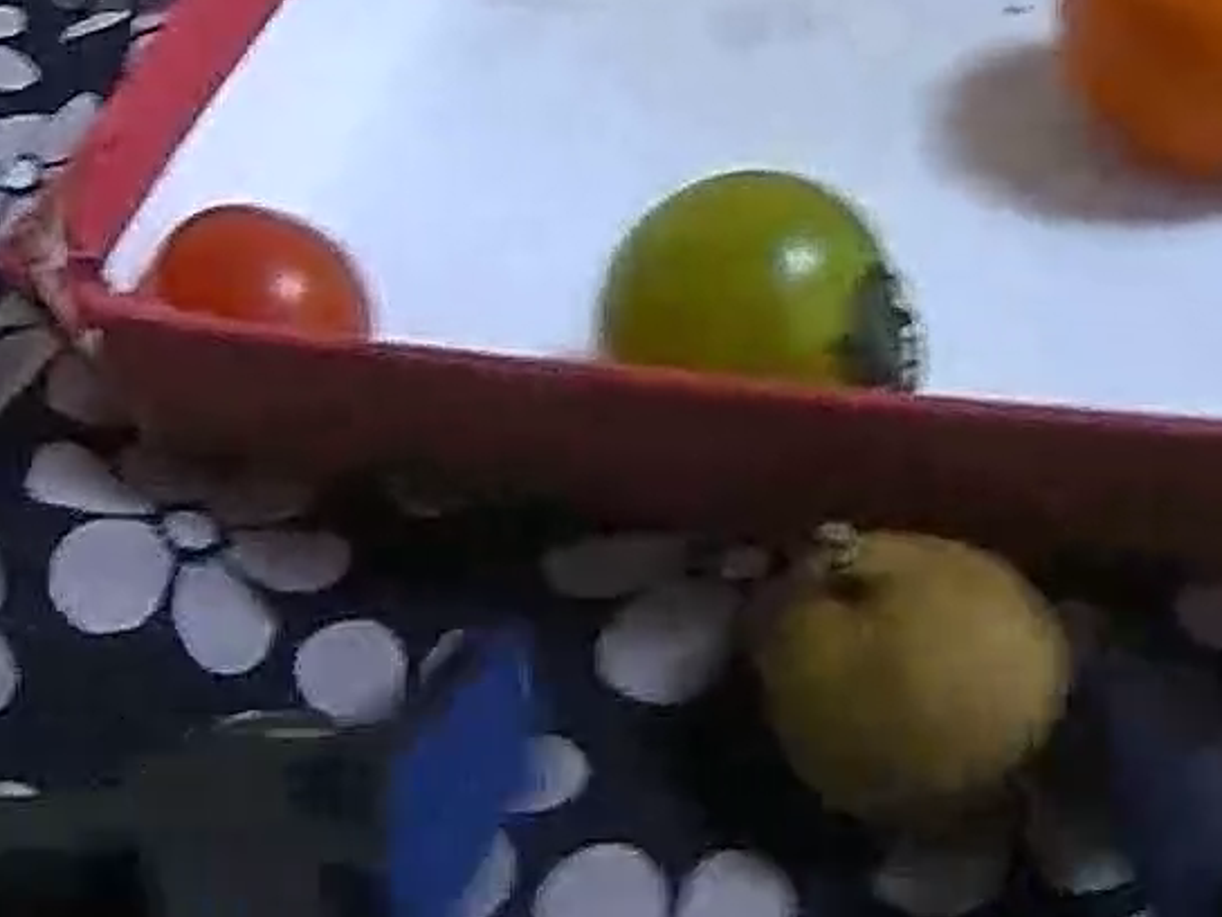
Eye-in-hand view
Would the small yellow-brown fruit at pixel (906,666) need to be nudged right or left to be horizontally centred in the image?
=> left
With the gripper fingers opening to 6.1 centimetres, is the small yellow-brown fruit at pixel (906,666) too wide to fit between them?
=> nope
Assuming the green tomato at pixel (760,277) stays put, should the small yellow-brown fruit at pixel (906,666) be carried down or up in the picture to reach it?
=> up
